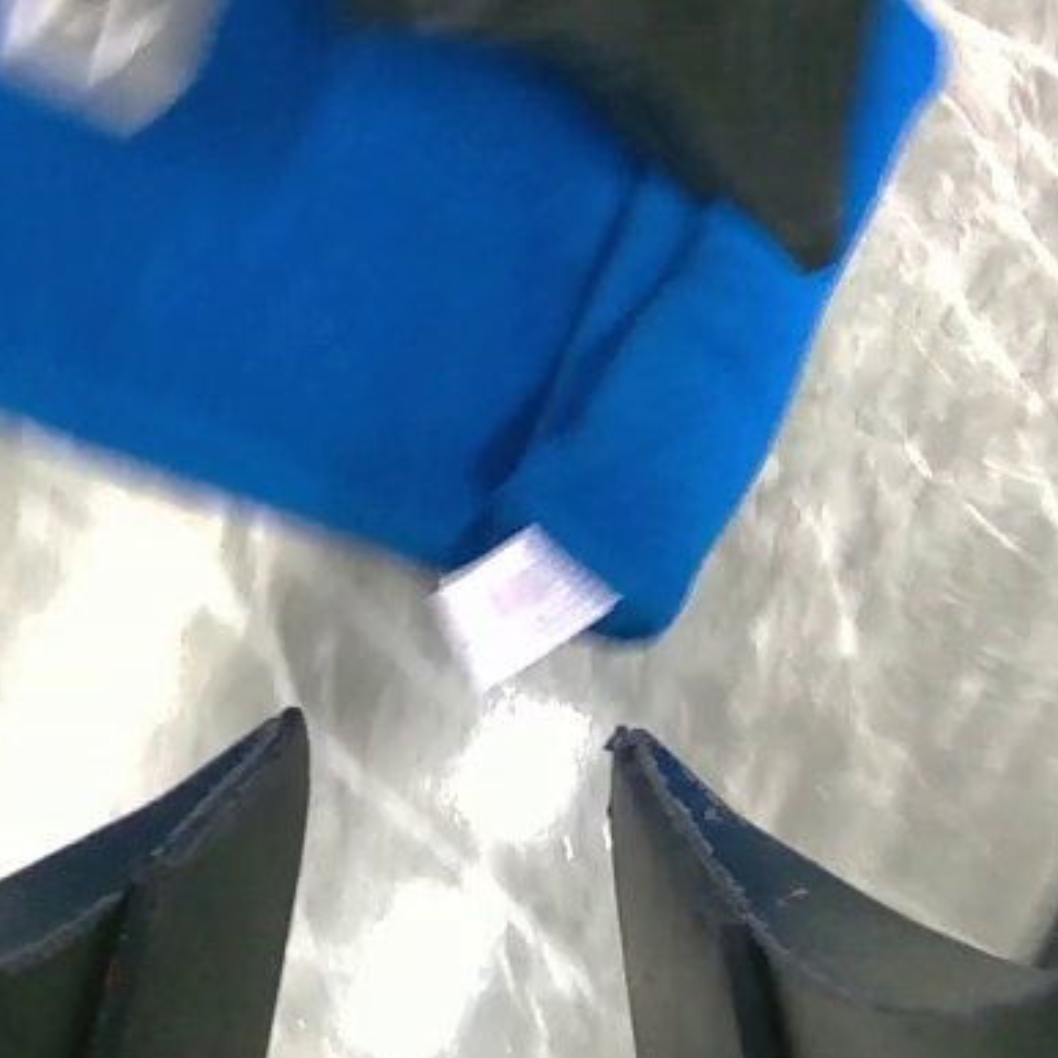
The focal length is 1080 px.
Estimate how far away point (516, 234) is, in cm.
25.3
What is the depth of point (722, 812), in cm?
10.8
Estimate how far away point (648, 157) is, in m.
0.238
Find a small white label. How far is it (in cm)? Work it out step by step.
Location: (519, 601)
Opposite edges: (454, 643), (579, 565)
Size in pixels = √((579 - 454)² + (643 - 565)²) = 147 px
Real size ≈ 3.1 cm
Depth = focal length × real size / size in pixels = 1080 × 3.1 / 147 = 22.8 cm
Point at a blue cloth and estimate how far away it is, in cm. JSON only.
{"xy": [379, 291], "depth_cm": 25.3}
